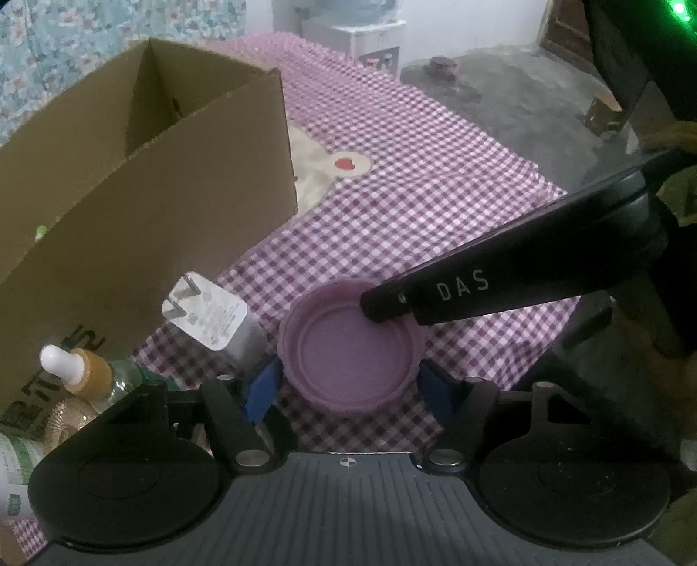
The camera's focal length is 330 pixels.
[INFO] distance from camera to the white charger seen at (x=214, y=320): 14cm
[INFO] more distant of the open box seen at (x=144, y=183) / the spot at (x=302, y=229): the spot at (x=302, y=229)
[INFO] dropper bottle visible: yes
[INFO] the spot at (x=304, y=220) distance from lens: 22cm
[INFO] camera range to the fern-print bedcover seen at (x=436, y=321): not in frame
[INFO] d(the spot at (x=406, y=249), the spot at (x=580, y=70)): 279cm
[INFO] checked cloth position in the image: (x=414, y=209)
